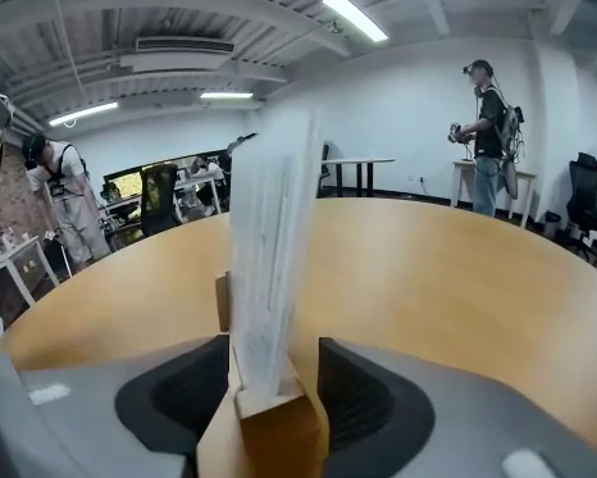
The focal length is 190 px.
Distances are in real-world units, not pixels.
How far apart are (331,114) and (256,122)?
2.625 m

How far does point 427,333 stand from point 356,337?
67 millimetres

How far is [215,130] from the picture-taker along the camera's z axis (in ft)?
15.978

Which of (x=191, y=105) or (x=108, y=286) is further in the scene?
(x=191, y=105)

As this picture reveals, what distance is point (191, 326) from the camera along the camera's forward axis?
172 mm

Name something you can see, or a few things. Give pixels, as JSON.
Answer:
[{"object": "clear wooden-based card stand", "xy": [272, 283]}]

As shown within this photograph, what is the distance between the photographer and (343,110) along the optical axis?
11.743ft

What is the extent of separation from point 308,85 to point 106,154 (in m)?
5.090

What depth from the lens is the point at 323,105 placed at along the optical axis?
3799 mm

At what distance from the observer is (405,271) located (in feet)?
0.795

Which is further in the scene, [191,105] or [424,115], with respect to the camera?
[191,105]

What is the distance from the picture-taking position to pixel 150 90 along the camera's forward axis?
307.9 centimetres

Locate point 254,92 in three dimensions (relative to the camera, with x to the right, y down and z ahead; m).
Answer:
(-1.127, -4.126, 4.607)

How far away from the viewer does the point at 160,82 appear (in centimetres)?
294.7

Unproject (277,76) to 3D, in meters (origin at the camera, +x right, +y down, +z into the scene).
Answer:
(-0.385, -3.839, 3.775)

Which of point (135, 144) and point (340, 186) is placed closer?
point (340, 186)

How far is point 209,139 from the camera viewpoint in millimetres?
4842

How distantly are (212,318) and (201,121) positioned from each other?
605.9 centimetres
